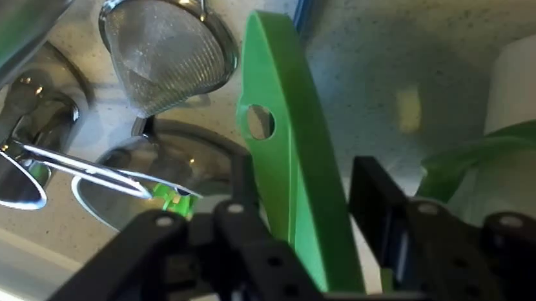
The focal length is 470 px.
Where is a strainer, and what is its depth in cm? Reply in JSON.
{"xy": [168, 41], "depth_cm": 29.2}
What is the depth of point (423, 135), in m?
0.33
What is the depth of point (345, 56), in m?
0.29
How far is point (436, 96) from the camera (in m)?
0.29
